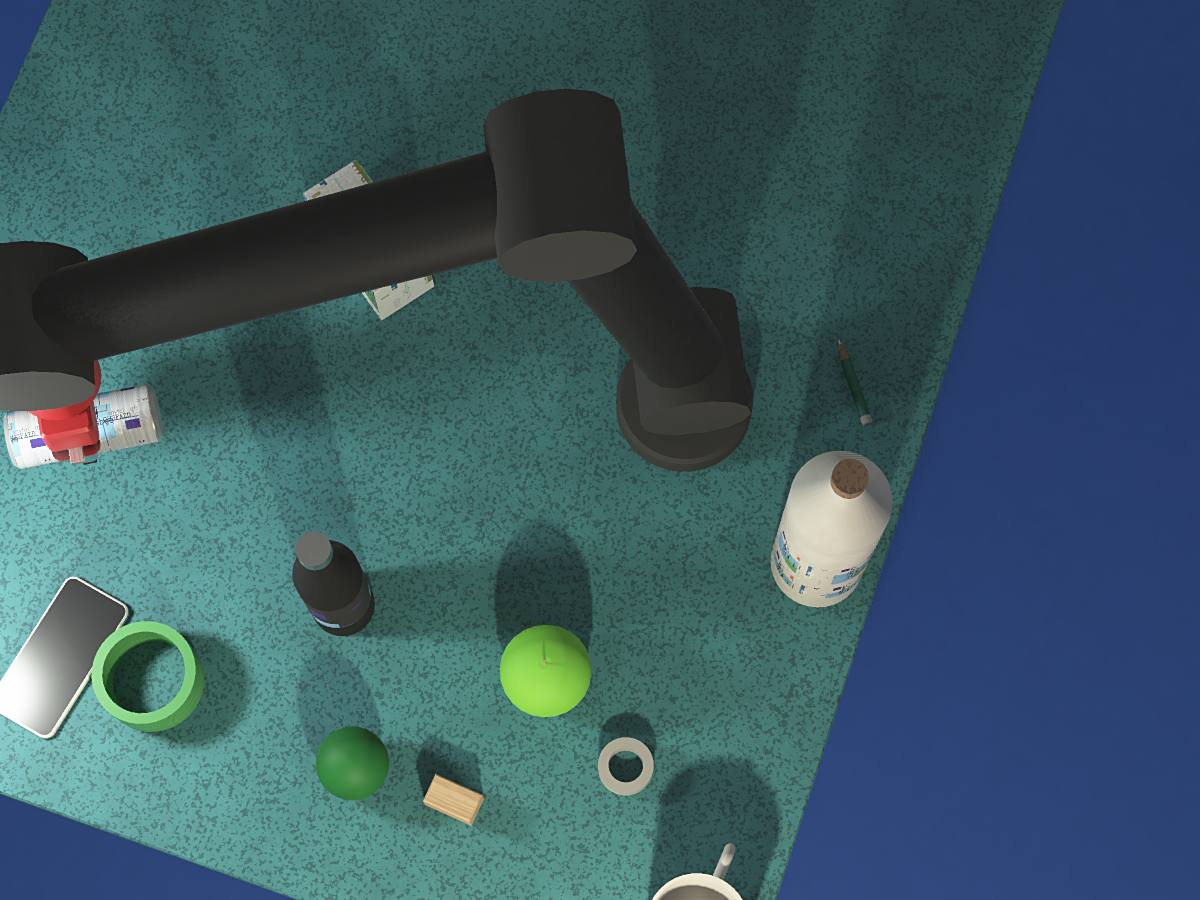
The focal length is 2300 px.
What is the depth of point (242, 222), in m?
1.726
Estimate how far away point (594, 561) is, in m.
2.180
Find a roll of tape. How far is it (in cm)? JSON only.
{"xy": [124, 645], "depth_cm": 213.5}
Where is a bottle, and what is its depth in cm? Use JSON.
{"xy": [830, 527], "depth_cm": 192.6}
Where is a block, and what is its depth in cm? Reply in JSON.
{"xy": [453, 799], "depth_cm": 208.7}
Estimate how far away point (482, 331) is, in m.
2.243
